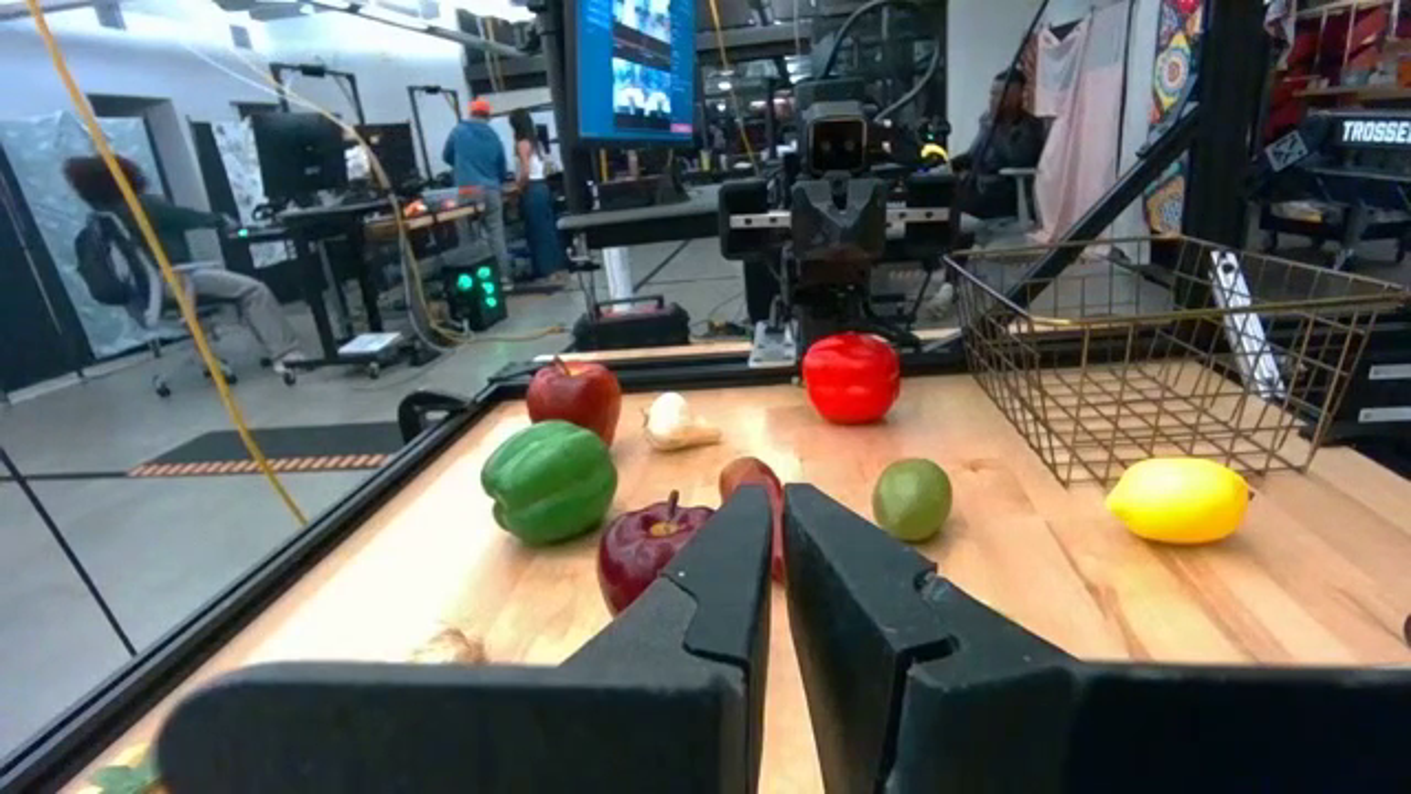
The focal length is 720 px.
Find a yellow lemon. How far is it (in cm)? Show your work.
Location: (1178, 499)
Opposite edges: (1178, 459), (1178, 543)
Size in the image = 543 - 459 = 84 px
Real size: about 4.8 cm
Depth = focal length * real size / size in the image = 720 * 4.8 / 84 = 41.1 cm
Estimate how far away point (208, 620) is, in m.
0.418
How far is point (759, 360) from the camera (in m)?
0.828
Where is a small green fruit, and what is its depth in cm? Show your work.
Location: (909, 495)
Opposite edges: (874, 500), (951, 500)
Size in the image = 951 - 874 = 77 px
Real size: about 4.7 cm
Depth = focal length * real size / size in the image = 720 * 4.7 / 77 = 43.9 cm
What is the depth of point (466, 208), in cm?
450.9
